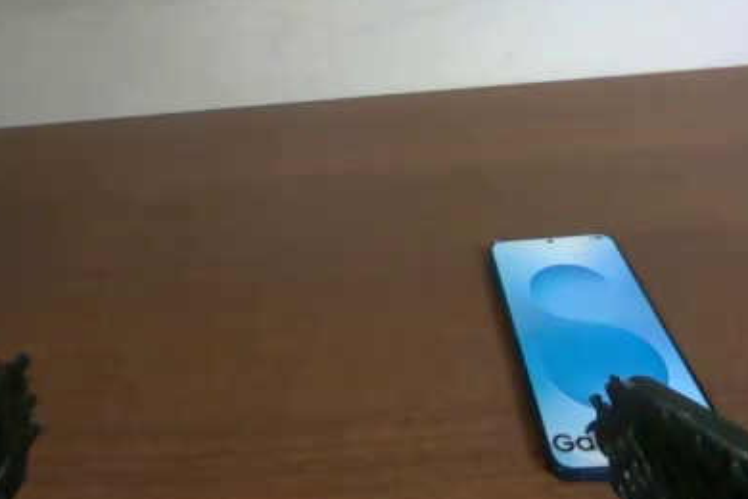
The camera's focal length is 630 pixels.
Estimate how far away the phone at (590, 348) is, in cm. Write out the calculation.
Actual size ≈ 7.6 cm
Opposite edges: (524, 367), (665, 328)
Apparent size = √((665 − 524)² + (367 − 328)²) = 146 px
Distance = focal length × actual size ÷ apparent size = 630 × 7.6 ÷ 146 = 32.8 cm
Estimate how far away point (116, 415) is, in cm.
31.4
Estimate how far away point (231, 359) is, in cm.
33.9
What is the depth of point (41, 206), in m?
0.508
